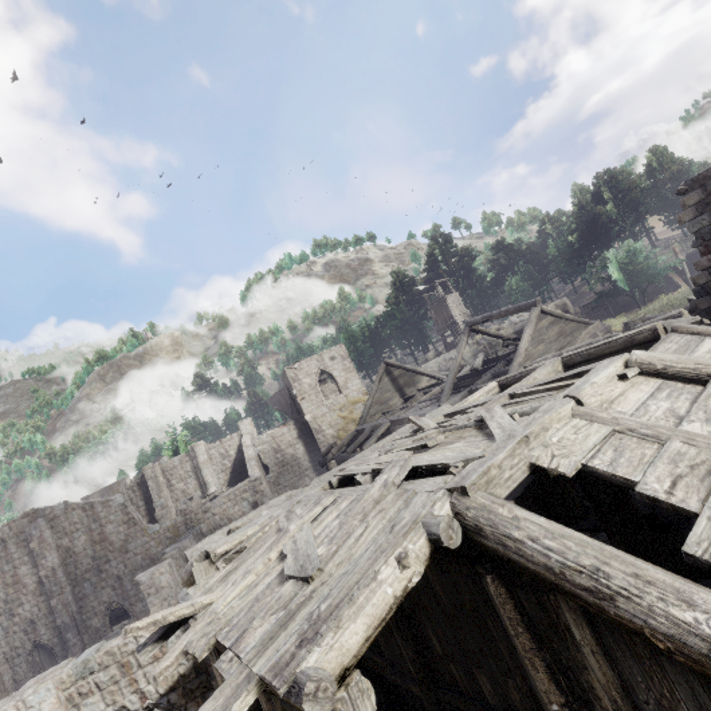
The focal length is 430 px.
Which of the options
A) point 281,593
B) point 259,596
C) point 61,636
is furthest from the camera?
point 61,636

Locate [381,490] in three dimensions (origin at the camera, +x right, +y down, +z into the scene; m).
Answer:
(0.36, 1.83, 5.86)

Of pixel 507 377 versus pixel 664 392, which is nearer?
pixel 664 392

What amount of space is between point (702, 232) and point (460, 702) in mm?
15200

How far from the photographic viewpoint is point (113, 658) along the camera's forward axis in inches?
485

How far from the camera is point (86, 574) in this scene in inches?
1185

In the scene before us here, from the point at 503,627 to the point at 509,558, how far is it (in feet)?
4.05

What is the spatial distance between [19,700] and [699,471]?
16.3 m

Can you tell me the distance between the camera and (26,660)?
28893 millimetres

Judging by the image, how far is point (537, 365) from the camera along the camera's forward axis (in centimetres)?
1146

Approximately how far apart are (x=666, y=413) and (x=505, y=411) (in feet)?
7.27

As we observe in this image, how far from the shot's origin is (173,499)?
1583 inches

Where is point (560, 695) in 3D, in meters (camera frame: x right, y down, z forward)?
(2.12, 3.53, 4.51)

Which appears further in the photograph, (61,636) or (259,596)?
(61,636)

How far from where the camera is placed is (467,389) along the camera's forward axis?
23.1 m

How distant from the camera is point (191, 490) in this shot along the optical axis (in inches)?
1595

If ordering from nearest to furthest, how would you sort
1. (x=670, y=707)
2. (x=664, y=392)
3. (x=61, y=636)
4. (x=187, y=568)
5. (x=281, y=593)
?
(x=670, y=707), (x=281, y=593), (x=664, y=392), (x=187, y=568), (x=61, y=636)

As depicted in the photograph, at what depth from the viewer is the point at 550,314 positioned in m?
20.7

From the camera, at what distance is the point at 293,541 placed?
628 cm

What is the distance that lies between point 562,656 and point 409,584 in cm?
177

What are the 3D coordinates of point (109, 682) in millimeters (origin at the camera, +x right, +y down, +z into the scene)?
(-6820, 9060, 12223)

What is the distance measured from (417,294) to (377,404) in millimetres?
37967
